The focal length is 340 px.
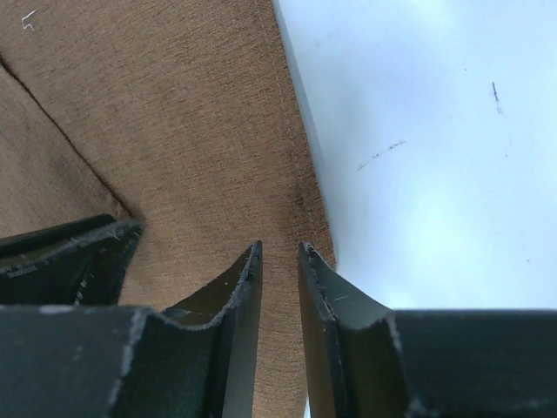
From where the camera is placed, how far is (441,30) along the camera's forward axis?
0.135 m

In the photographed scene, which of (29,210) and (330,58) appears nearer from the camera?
(330,58)

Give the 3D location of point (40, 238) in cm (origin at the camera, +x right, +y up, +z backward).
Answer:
(-13.1, -1.9, -18.7)

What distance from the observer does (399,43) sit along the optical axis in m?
0.142

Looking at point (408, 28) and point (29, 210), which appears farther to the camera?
point (29, 210)

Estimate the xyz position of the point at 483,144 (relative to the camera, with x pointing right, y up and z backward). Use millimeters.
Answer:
(84, 25, -141)

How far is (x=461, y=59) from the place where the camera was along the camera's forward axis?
0.135m

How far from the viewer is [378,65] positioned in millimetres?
147

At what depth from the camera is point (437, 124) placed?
0.145 m

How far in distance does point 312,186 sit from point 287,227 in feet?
0.090

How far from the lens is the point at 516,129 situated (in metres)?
0.135

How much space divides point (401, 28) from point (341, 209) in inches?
3.27

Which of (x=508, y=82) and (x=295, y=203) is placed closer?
(x=508, y=82)

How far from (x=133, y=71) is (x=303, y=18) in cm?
10.2

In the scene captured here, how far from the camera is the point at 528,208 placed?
0.463 feet

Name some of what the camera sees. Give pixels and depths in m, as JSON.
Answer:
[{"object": "pale table", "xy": [435, 131], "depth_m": 0.146}]

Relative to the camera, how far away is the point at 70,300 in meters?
0.172

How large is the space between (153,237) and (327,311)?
17.5cm
